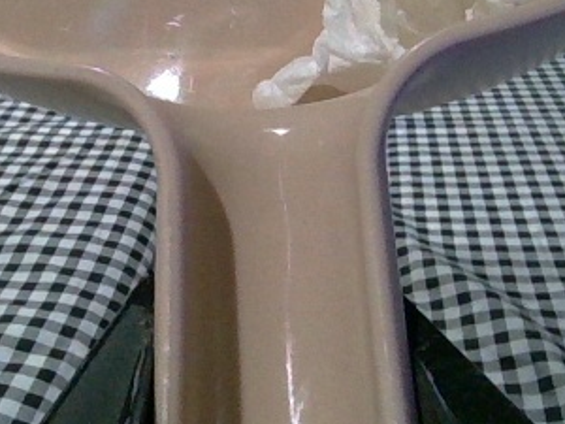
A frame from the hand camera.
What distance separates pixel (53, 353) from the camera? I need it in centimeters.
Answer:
Roughly 45.9cm
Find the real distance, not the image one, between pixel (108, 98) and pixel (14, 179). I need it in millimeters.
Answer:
Roughly 569mm
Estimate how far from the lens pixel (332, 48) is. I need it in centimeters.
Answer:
Roughly 13.8cm
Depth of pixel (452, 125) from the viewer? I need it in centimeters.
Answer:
Roughly 77.9cm
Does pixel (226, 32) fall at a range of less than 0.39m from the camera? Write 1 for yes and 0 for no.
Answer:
1
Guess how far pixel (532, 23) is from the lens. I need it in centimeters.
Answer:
Roughly 9.1cm
